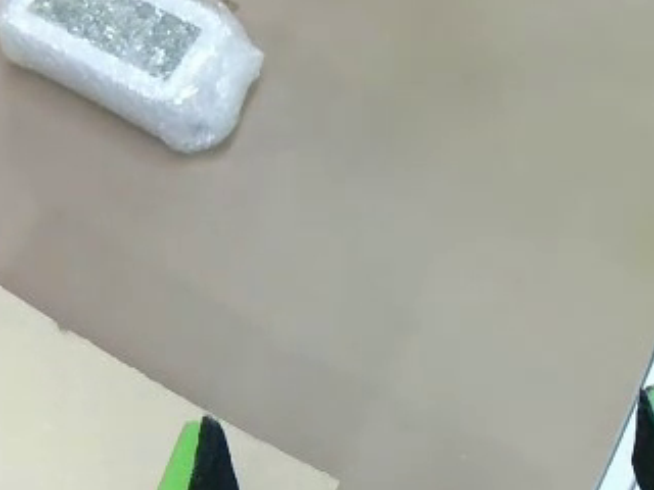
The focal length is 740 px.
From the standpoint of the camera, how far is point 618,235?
46.3 centimetres

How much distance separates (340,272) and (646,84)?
0.265m

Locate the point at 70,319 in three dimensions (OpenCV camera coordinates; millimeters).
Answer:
(-154, 45, 426)

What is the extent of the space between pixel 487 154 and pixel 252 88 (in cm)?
15.9

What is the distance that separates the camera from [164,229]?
17.50 inches

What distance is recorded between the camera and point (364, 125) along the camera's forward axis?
1.543 feet

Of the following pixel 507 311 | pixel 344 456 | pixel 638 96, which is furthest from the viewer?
pixel 638 96

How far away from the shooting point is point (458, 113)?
47.7cm

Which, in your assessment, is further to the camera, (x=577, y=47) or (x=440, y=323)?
(x=577, y=47)

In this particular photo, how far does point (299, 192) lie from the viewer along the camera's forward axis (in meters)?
0.456

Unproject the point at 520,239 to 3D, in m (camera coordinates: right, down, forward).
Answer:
(0.122, -0.003, 0.458)

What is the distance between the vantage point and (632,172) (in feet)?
1.559

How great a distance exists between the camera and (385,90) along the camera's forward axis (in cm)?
47.8

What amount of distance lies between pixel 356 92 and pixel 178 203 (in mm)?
135

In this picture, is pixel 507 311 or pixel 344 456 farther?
pixel 507 311

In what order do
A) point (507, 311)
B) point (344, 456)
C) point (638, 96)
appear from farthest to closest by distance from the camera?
point (638, 96) > point (507, 311) > point (344, 456)

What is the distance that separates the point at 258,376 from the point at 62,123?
8.10 inches

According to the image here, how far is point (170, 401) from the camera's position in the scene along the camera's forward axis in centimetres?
31.7

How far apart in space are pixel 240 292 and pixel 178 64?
0.139m

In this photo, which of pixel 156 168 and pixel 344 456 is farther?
pixel 156 168

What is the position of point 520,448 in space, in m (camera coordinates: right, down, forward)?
(0.115, 0.124, 0.425)

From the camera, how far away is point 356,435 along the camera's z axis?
1.382ft

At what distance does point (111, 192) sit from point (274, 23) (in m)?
0.158
